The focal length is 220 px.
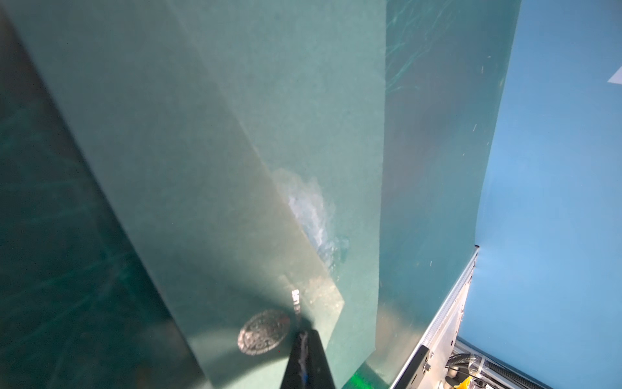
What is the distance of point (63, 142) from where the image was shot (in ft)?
0.145

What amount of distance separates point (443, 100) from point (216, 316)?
16.9cm

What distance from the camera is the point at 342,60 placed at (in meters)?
0.071

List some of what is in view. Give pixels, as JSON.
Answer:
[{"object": "round embossed seal", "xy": [264, 332]}, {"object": "dark green envelope", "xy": [208, 142]}]

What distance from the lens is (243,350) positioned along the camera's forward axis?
0.087 meters

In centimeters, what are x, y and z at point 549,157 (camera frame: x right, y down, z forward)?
(28.0, -5.5, 25.1)

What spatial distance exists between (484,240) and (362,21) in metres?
0.428

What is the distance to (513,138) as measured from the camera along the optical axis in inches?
10.31

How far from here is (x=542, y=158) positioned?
0.841 ft

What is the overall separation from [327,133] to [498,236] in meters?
0.415

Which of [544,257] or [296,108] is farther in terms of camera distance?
[544,257]

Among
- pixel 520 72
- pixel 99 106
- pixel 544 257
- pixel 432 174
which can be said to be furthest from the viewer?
pixel 544 257

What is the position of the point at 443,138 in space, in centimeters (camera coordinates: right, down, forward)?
(9.8, -4.6, 15.7)

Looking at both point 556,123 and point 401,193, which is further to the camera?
point 556,123

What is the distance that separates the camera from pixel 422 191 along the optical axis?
157mm

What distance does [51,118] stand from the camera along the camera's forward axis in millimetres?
42

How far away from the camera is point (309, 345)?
8.1 centimetres
